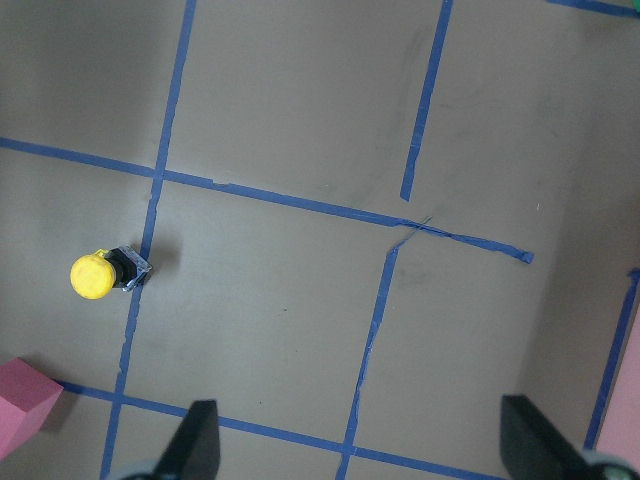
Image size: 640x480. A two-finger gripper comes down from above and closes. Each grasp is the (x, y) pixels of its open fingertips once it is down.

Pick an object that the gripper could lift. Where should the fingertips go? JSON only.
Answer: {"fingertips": [[98, 241], [118, 303]]}

